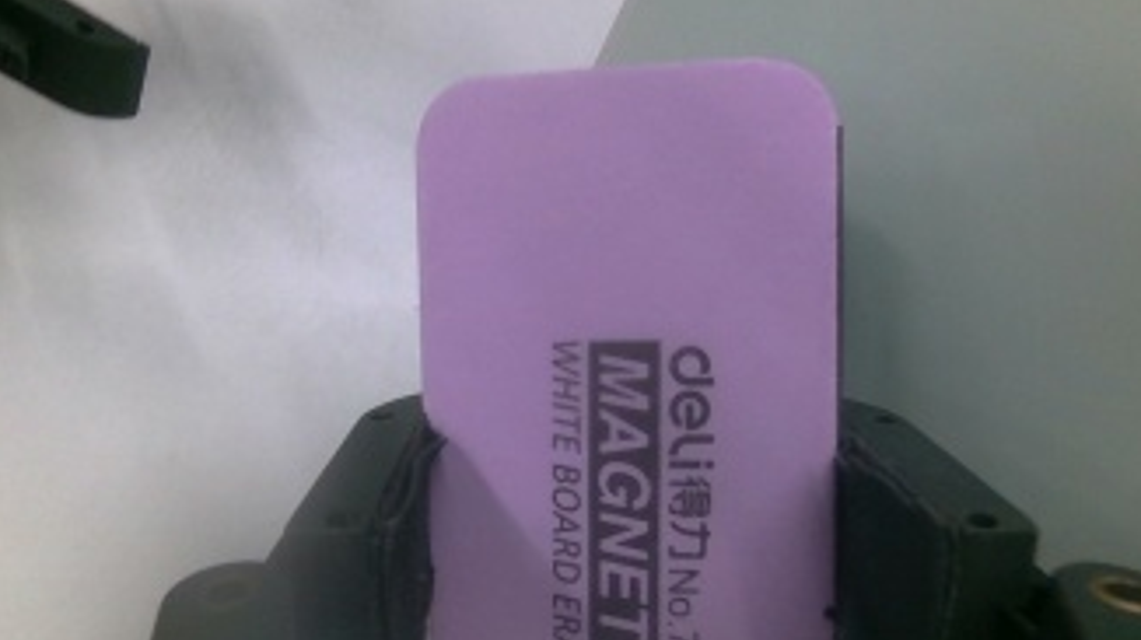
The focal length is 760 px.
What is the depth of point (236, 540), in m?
0.179
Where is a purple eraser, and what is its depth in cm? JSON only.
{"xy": [631, 187], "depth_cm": 7.9}
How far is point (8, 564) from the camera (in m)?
0.173
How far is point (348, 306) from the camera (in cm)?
21.7
